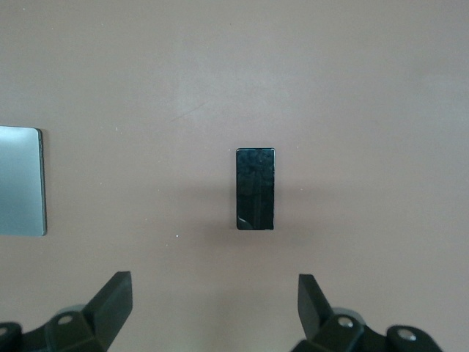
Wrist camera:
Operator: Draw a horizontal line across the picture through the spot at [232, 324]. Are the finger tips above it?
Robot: Yes.
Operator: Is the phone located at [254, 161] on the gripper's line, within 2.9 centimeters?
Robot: no
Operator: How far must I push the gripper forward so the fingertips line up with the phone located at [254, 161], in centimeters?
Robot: The phone located at [254, 161] is 37.1 centimeters ahead.
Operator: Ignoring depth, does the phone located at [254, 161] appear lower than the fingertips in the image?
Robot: No.
